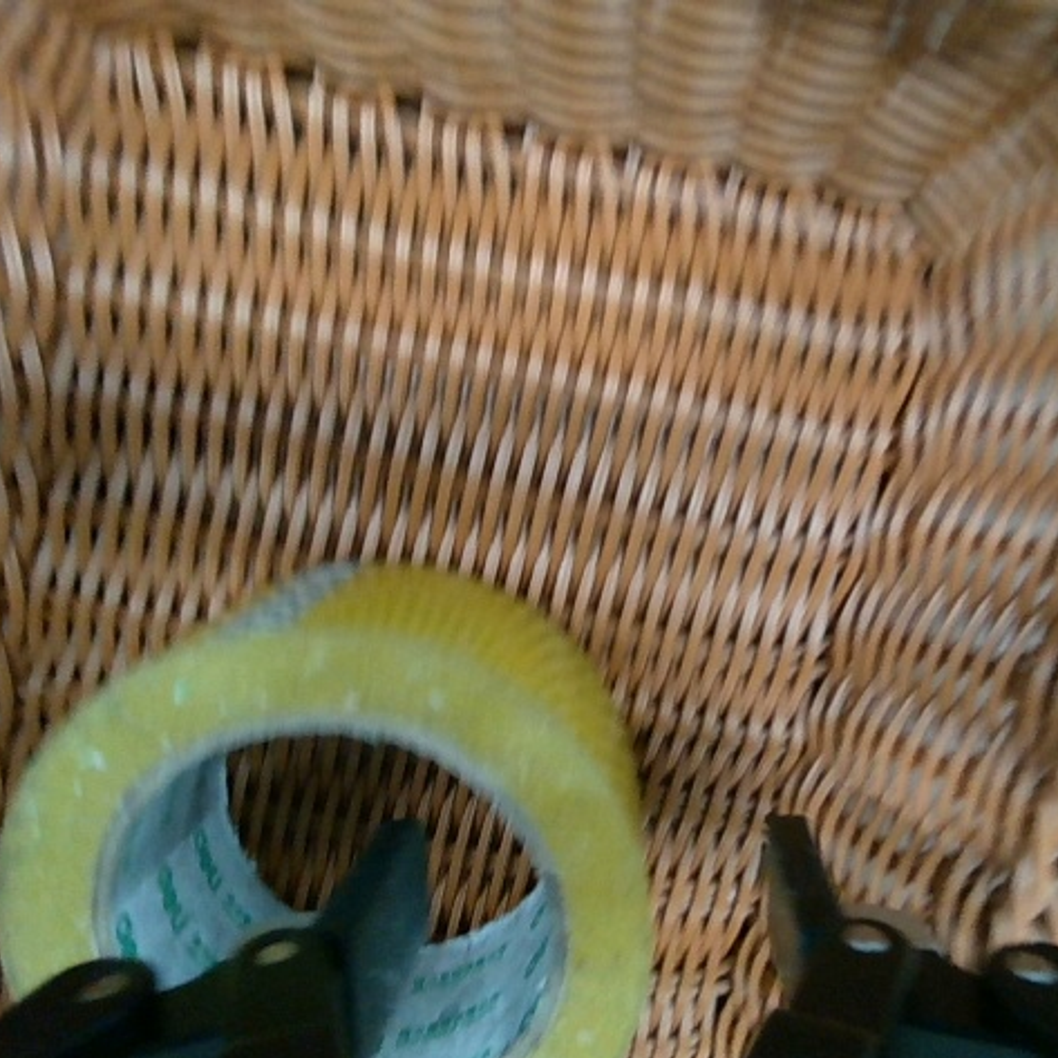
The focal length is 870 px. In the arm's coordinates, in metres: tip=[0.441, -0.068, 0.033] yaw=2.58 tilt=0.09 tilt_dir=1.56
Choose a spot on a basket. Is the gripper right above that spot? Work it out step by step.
Basket: pixel (714, 450)
Spot straight below the gripper: (594, 855)
Offset right in the image ~ 0.026 m
Offset up in the image ~ 0.073 m
Image right, in the arm's axes = (cos(yaw), sin(yaw)) = (cos(2.58), sin(2.58)) = (-0.846, 0.533)
Image up, in the arm's axes = (-sin(yaw), cos(yaw)) = (-0.533, -0.846)
Move = offset right * image right + offset up * image up = 0.026 * (-0.846, 0.533) + 0.073 * (-0.533, -0.846) = (-0.061, -0.048) m
New position = tip + move = (0.441, -0.068) + (-0.061, -0.048) = (0.380, -0.116) m
Distance to move = sqrt((-0.061)**2 + (-0.048)**2) = 0.078 m
Lined up (within 0.02 m)? 0.078 >= 0.02, so no
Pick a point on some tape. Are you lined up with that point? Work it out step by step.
Tape: pixel (412, 696)
Spot straight below the gripper: (594, 855)
Offset right in the image ~ -0.027 m
Offset up in the image ~ 0.041 m
Image right, in the arm's axes = (cos(yaw), sin(yaw)) = (cos(2.58), sin(2.58)) = (-0.846, 0.533)
Image up, in the arm's axes = (-sin(yaw), cos(yaw)) = (-0.533, -0.846)
Move = offset right * image right + offset up * image up = -0.027 * (-0.846, 0.533) + 0.041 * (-0.533, -0.846) = (0.001, -0.049) m
New position = tip + move = (0.441, -0.068) + (0.001, -0.049) = (0.442, -0.117) m
Distance to move = sqrt(0.001**2 + (-0.049)**2) = 0.049 m
Lined up (within 0.02 m)? 0.049 >= 0.02, so no
